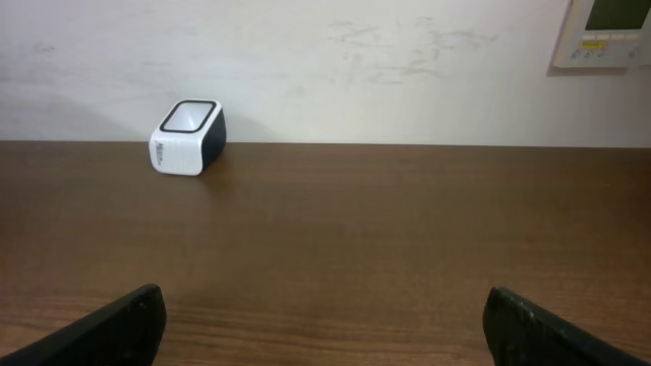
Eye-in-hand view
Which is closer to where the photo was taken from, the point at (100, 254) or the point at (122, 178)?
The point at (100, 254), by the look of it.

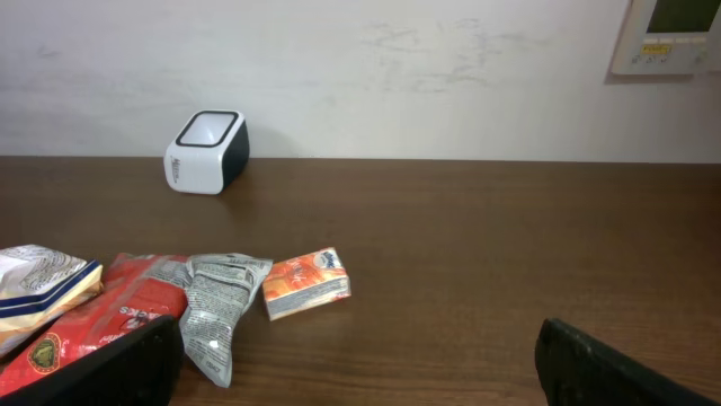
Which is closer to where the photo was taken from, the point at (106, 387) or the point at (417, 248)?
The point at (106, 387), by the look of it.

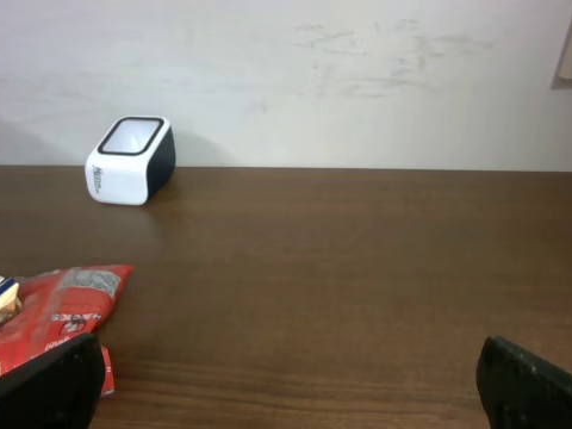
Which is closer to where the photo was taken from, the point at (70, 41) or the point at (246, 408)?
The point at (246, 408), by the look of it.

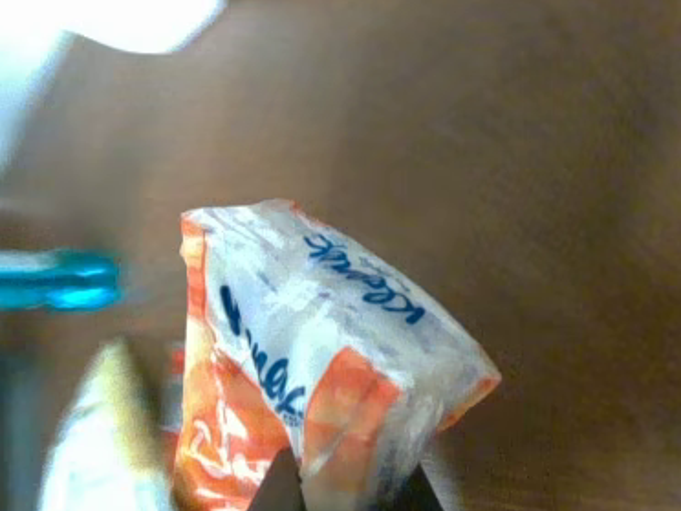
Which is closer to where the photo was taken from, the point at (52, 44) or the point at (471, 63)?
The point at (471, 63), by the look of it.

